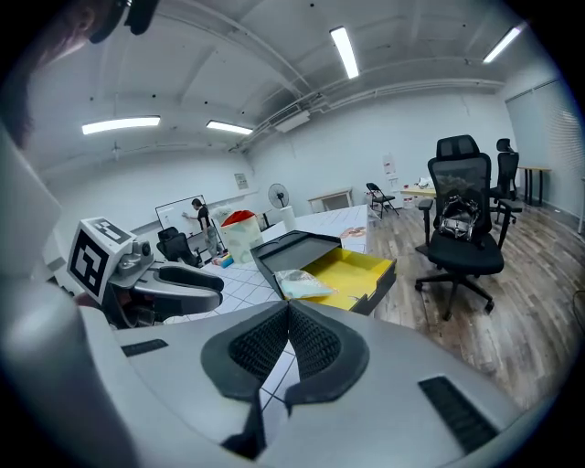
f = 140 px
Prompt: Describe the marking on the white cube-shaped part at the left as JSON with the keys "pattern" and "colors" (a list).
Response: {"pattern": "square fiducial marker", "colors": ["black", "white"]}

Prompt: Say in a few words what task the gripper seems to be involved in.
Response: Handling a packet at an open box

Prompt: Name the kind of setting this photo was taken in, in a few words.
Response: An office or lab-like room

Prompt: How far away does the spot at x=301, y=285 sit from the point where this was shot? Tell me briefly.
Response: Estimated at 0.8 ft.

